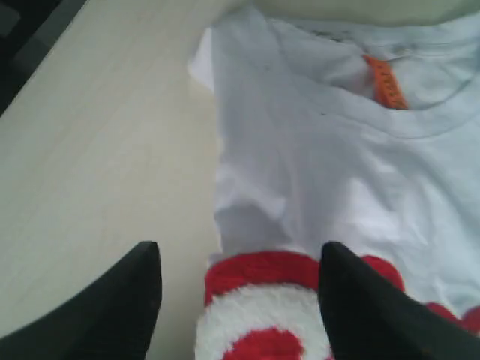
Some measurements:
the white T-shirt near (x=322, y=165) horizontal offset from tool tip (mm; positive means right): 50
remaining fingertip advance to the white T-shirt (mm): 108
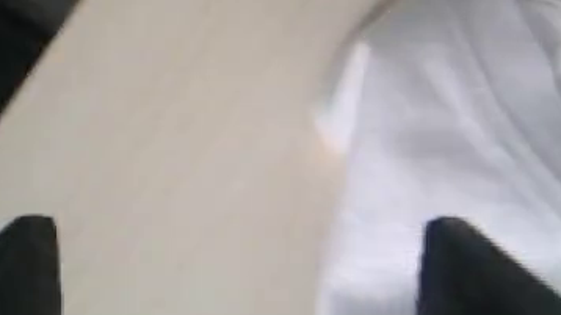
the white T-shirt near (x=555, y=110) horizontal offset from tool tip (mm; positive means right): 75
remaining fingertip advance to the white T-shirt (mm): 68
